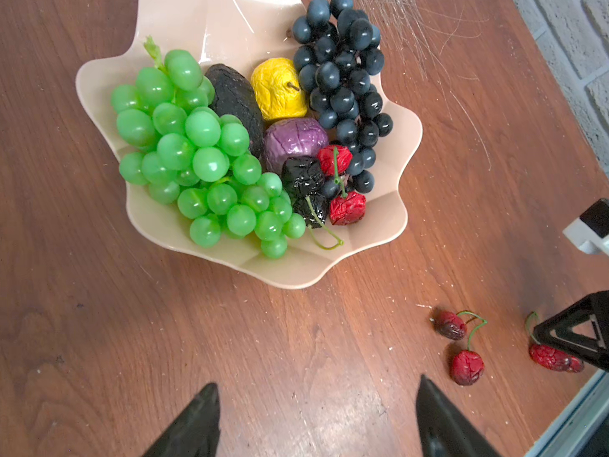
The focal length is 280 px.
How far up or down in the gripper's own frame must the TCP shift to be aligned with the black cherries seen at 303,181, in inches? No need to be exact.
1 in up
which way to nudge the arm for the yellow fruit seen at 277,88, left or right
left
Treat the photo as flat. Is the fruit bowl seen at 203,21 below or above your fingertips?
above
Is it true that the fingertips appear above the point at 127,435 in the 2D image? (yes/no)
yes
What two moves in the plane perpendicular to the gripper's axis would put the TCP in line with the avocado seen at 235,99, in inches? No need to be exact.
2 in left, 3 in up
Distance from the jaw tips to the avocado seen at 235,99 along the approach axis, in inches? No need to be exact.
around 7 in
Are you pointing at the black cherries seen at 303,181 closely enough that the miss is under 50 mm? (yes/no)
yes
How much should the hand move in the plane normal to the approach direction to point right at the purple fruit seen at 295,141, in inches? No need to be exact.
1 in left, 2 in up
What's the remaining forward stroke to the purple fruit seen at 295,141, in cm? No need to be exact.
around 17 cm
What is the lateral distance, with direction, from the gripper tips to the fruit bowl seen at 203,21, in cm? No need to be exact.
9 cm left
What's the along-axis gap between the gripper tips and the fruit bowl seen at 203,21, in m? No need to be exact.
around 0.23 m
